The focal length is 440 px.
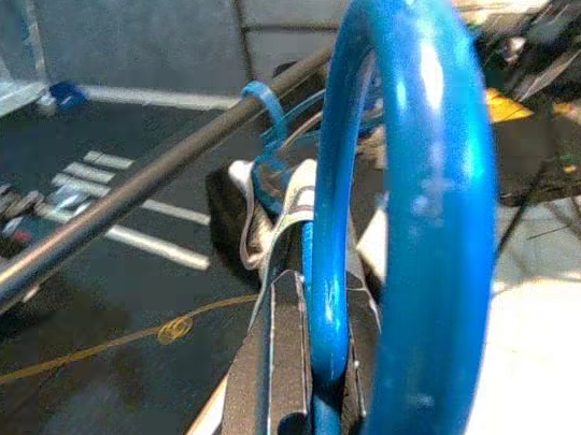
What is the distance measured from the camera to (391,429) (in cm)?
6.8

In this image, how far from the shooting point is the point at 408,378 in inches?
2.63

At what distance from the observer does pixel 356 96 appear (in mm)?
73

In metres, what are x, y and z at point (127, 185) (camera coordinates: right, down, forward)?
(-0.139, -0.028, 0.370)

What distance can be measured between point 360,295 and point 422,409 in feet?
0.082

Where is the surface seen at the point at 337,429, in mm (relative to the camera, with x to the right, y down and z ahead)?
(7, 33, 67)

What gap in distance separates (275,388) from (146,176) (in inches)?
13.36

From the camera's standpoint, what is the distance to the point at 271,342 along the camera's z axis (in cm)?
7.3

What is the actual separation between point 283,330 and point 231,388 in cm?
1.3

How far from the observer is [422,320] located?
0.065m

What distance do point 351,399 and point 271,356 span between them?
1.4 centimetres

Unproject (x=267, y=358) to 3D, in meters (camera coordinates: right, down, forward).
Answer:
(-0.004, 0.023, 0.071)

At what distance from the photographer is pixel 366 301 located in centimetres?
8.5

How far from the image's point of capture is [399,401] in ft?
0.220

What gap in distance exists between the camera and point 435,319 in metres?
0.065

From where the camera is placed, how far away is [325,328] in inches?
2.94
